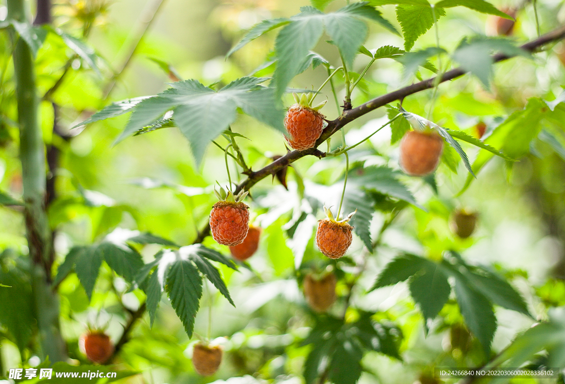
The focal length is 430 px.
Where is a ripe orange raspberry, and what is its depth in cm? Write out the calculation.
Pixel: (229, 218)
Edges: (229, 245), (230, 190)
Apparent size = √((230 − 229)² + (245 − 190)²) = 55 px
True size ≈ 2.2 cm
Distance = focal length × true size ÷ apparent size = 430 × 2.2 ÷ 55 = 17.2 cm
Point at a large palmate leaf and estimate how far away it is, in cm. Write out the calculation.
Pixel: (199, 110)
Edges: (80, 123), (281, 104)
Apparent size = √((281 − 80)² + (123 − 104)²) = 202 px
True size ≈ 6.1 cm
Distance = focal length × true size ÷ apparent size = 430 × 6.1 ÷ 202 = 13.0 cm
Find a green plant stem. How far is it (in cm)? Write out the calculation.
Pixel: (439, 65)
Edges: (430, 119), (434, 6)
Apparent size = √((434 − 430)² + (119 − 6)²) = 113 px
True size ≈ 3.6 cm
Distance = focal length × true size ÷ apparent size = 430 × 3.6 ÷ 113 = 13.7 cm
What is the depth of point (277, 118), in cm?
12.5
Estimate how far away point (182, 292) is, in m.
0.17
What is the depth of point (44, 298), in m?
0.22
